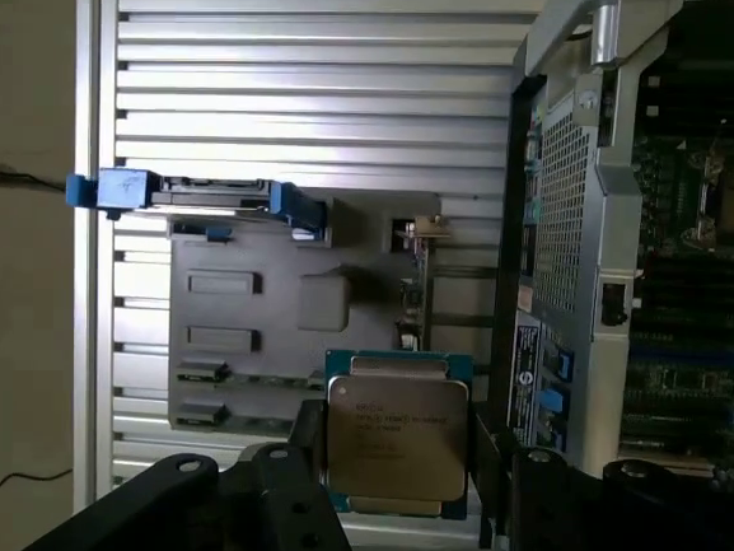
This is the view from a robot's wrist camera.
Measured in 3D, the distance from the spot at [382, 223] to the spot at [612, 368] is 20.9 cm.
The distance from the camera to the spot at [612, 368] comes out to 23.0 cm.
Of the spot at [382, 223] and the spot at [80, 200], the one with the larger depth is the spot at [382, 223].
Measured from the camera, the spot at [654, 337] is 37.7 cm away.
